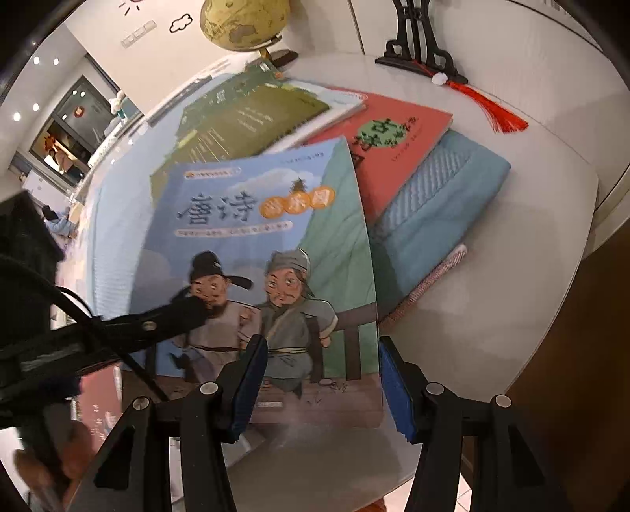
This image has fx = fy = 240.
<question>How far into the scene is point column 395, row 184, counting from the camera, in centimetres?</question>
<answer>Around 16.8 cm.</answer>
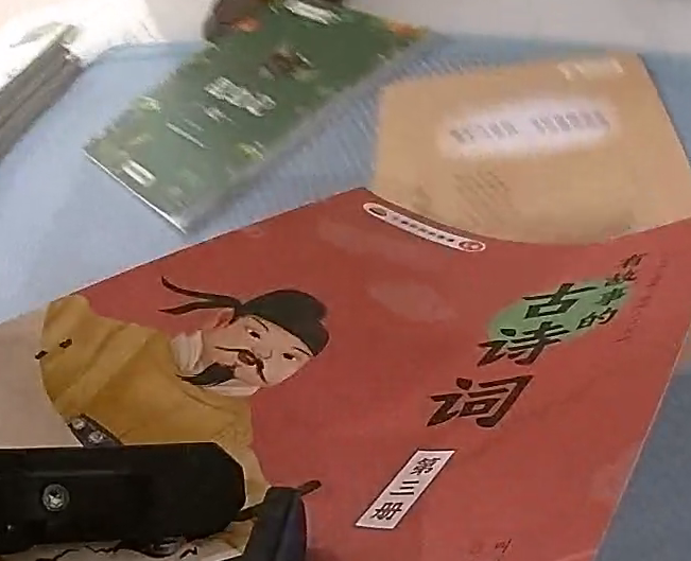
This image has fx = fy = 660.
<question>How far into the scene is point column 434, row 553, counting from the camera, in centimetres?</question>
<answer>Around 11.1 cm.</answer>
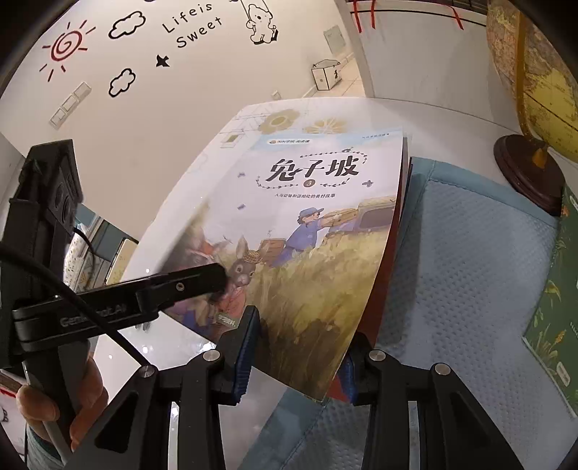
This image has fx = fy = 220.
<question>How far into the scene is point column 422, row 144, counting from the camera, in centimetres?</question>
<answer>Around 22.7 cm.</answer>
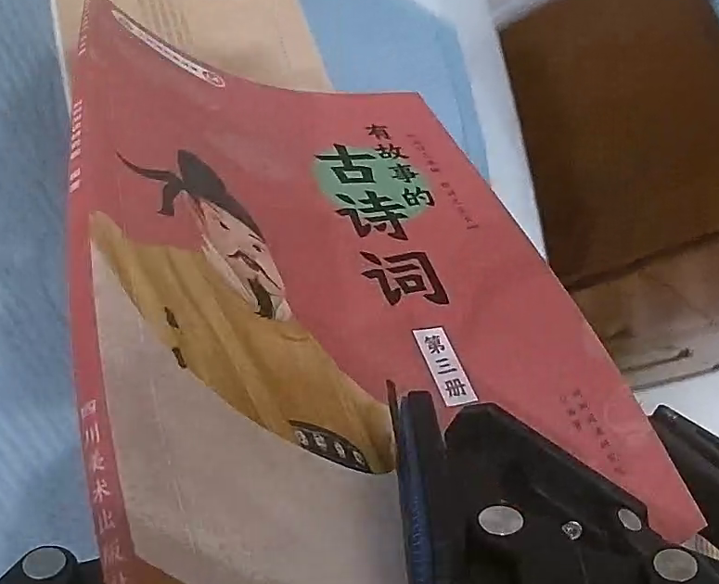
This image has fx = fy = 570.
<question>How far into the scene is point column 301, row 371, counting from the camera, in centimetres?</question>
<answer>Around 12.7 cm.</answer>
